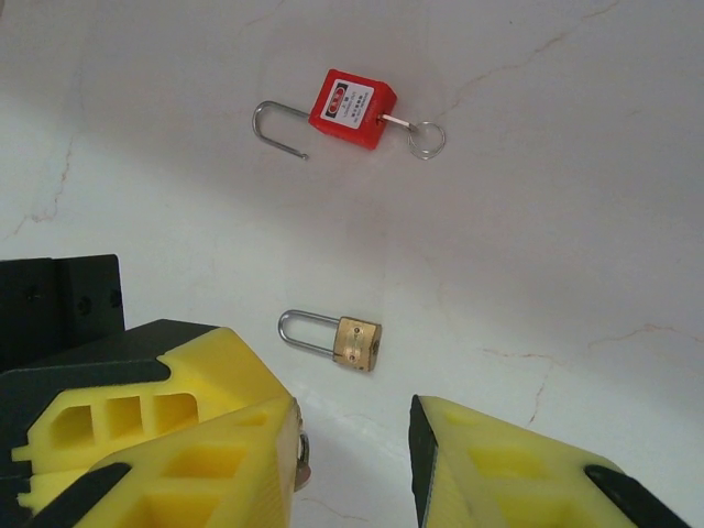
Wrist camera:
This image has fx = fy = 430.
* **depth order the surface at (548, 329) vs the surface at (45, 167) - farther:** The surface at (45, 167).
* **lens-to-red padlock at pixel (352, 108) distance:** 27.1 centimetres.
* **the small brass padlock at pixel (354, 342) distance to camera:** 26.9 centimetres.
* **estimated 3D distance, the small brass padlock at pixel (354, 342) to the red padlock at pixel (352, 108):** 14.7 centimetres.
* **sensor-to-surface at (442, 249) distance:** 26.3 centimetres.
